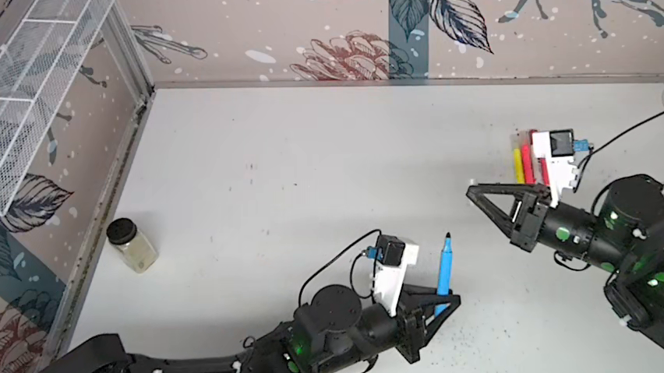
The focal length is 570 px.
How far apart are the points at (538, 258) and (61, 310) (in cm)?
81.6
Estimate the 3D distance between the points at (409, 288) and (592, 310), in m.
0.356
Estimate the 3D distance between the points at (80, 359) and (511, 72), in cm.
100.9
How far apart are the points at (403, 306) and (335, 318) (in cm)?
11.0
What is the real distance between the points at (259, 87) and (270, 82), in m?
0.027
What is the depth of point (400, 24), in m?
1.176
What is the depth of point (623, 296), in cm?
61.0
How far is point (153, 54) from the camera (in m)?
1.216
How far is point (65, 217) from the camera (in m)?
0.999
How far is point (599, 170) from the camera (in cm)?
108.4
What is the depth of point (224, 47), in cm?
121.0
